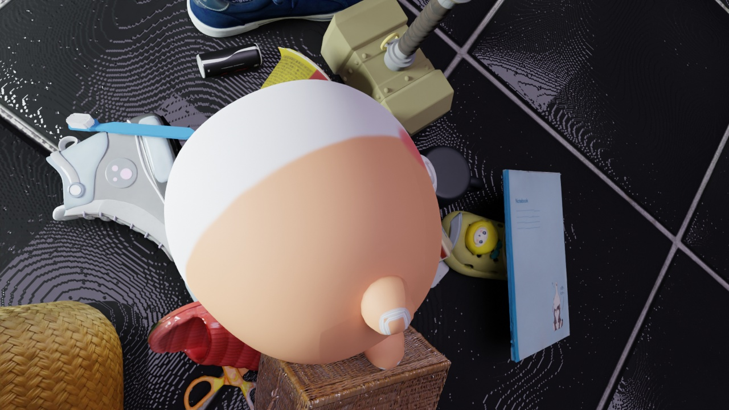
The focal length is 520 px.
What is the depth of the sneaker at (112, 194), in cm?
61.5
